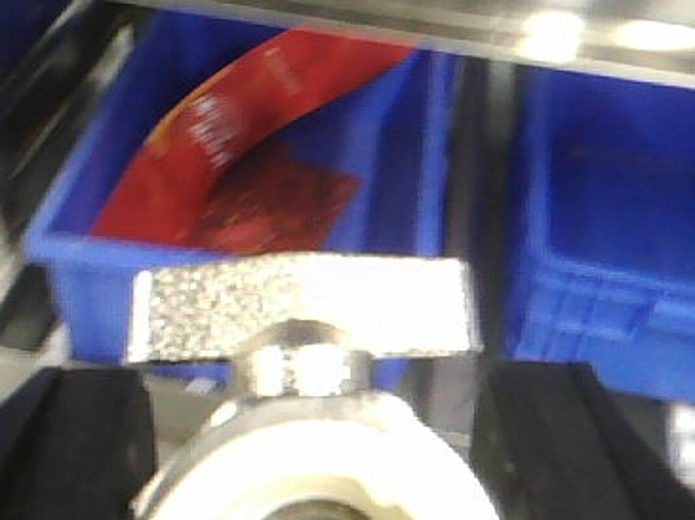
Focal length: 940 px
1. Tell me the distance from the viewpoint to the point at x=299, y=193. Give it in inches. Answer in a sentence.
The range from the camera to the point at x=299, y=193 is 40.8 in.
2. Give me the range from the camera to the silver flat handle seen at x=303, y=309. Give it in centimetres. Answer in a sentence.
The silver flat handle seen at x=303, y=309 sits 12.2 cm from the camera.
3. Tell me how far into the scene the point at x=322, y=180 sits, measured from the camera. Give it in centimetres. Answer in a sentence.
The depth of the point at x=322, y=180 is 105.5 cm.
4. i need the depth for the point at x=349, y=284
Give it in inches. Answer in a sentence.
In camera coordinates, the point at x=349, y=284 has a depth of 5.1 in.
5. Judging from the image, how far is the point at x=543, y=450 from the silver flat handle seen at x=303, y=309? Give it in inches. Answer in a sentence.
The silver flat handle seen at x=303, y=309 lies at a distance from the point at x=543, y=450 of about 1.4 in.
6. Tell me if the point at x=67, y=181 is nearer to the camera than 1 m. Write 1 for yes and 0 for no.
1
